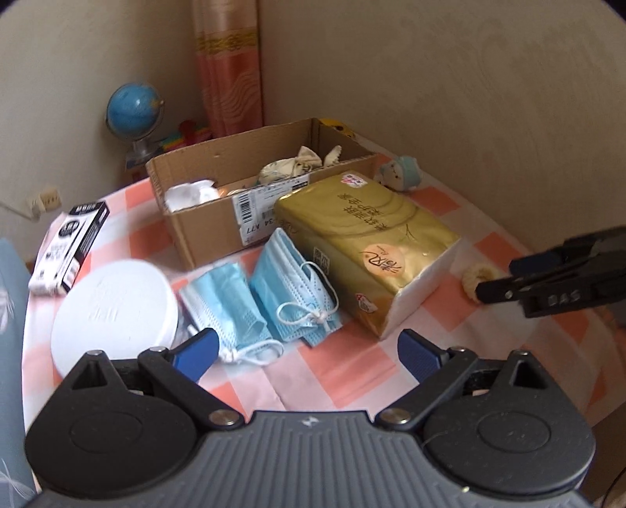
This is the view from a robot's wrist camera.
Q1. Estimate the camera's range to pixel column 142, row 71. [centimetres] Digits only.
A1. 79.8

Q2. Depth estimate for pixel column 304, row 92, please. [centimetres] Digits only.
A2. 60.0

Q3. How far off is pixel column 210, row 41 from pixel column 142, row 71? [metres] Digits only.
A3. 0.445

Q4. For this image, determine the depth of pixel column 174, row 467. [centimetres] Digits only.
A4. 4.1

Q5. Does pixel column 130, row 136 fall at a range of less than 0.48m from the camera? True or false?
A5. false

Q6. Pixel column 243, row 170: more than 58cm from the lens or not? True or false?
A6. false

